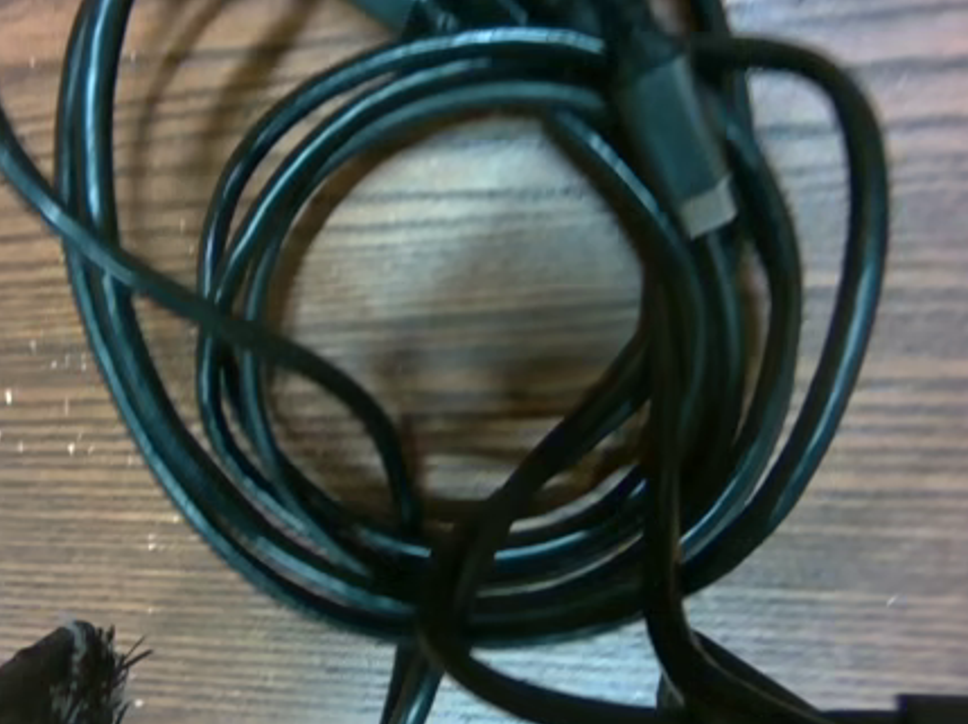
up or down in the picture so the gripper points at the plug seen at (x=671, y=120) The gripper should go up.
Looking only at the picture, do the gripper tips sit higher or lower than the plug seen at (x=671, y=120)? In the picture, the gripper tips appear lower than the plug seen at (x=671, y=120).
